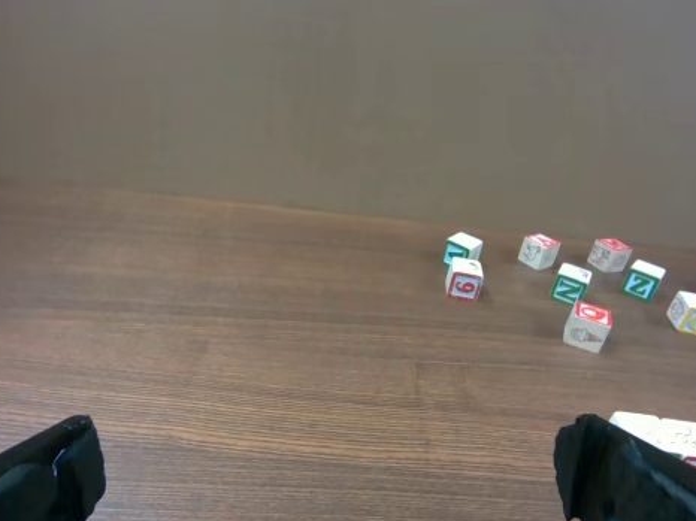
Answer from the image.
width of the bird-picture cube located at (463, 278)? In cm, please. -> About 3.4cm
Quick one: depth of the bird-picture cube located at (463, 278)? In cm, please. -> About 46.9cm
